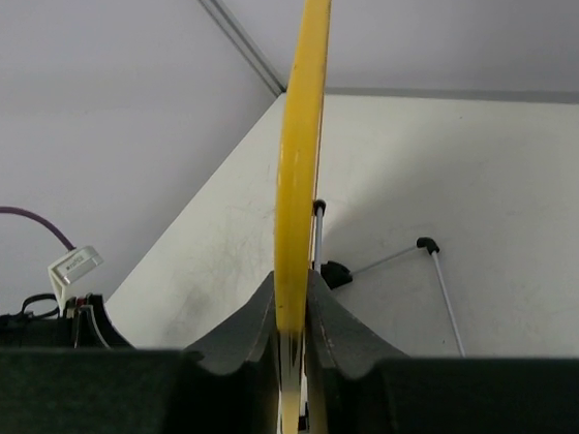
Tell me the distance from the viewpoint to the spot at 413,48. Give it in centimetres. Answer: 54.2 cm
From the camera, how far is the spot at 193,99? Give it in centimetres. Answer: 83.1 cm
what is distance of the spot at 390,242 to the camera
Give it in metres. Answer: 0.442 m
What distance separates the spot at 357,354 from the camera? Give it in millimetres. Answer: 73 mm
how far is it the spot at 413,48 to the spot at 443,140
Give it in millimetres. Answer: 143 mm
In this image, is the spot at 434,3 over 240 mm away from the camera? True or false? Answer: True
